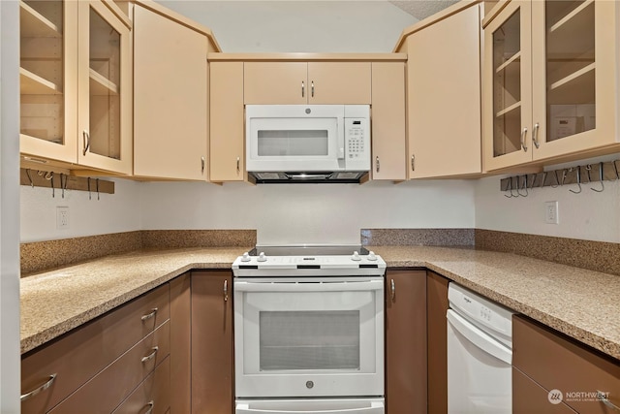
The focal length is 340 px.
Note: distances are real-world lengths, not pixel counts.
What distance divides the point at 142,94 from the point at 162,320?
117 cm

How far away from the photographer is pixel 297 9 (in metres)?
2.42

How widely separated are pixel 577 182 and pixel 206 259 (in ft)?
5.84

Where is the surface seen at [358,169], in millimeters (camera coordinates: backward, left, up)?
(-1931, -278, 215)

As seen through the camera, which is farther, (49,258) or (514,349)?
(49,258)

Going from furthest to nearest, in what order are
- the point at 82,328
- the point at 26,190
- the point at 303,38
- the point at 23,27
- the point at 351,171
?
1. the point at 303,38
2. the point at 351,171
3. the point at 26,190
4. the point at 23,27
5. the point at 82,328

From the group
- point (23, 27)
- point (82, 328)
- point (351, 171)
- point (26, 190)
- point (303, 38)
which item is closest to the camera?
point (82, 328)

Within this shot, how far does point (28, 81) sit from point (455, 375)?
1892mm

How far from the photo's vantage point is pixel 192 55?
6.37 ft

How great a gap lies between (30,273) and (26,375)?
0.89 meters

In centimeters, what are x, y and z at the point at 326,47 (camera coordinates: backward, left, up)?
(-243, -12, 114)

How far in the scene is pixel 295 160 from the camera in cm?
193

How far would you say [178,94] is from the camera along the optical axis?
190 cm

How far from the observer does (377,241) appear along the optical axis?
2352mm

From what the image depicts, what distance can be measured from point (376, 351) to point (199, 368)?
2.92ft

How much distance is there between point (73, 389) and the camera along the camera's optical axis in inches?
34.3

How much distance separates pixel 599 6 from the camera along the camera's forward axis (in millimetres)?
1033

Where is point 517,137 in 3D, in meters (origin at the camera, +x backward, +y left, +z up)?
(-1.46, -0.89, 0.30)

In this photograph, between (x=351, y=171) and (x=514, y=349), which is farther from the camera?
(x=351, y=171)

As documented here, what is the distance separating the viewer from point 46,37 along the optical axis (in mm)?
1212

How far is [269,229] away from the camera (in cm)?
236

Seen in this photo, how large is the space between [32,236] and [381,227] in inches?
75.6

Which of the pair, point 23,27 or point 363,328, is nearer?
point 23,27
